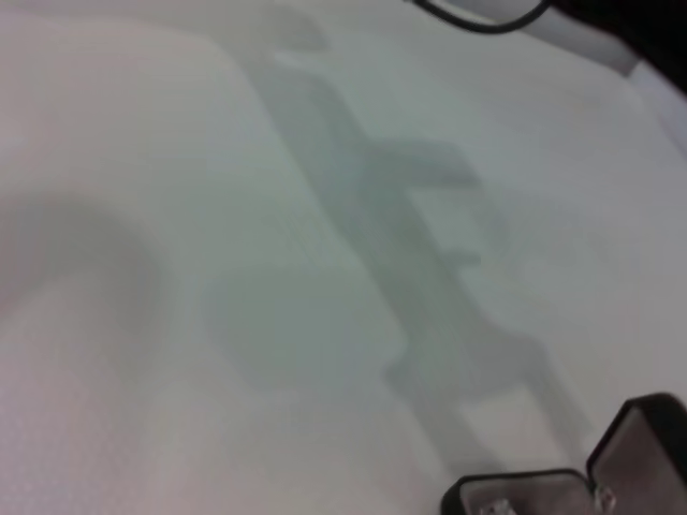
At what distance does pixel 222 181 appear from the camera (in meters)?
0.328

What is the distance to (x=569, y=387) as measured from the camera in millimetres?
331

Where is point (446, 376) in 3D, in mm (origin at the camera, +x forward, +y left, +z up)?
(301, -44, -54)

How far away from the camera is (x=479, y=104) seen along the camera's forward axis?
51.0cm

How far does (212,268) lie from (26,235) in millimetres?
74

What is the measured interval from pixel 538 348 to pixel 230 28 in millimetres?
282

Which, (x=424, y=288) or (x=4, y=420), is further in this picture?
(x=424, y=288)

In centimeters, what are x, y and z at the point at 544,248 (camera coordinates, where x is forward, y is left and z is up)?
(40.6, -12.1, 0.7)

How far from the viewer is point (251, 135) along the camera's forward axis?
363 millimetres

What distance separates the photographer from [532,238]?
408 millimetres

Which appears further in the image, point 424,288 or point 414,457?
point 424,288

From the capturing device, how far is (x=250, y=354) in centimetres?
26.6

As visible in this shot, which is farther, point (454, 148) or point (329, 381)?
point (454, 148)

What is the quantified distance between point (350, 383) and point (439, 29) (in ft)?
1.341

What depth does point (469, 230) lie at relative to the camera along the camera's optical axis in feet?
1.270

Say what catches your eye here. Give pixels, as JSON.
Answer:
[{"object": "open case", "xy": [633, 440]}]

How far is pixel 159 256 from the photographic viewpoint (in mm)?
280

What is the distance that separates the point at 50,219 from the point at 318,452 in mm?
145
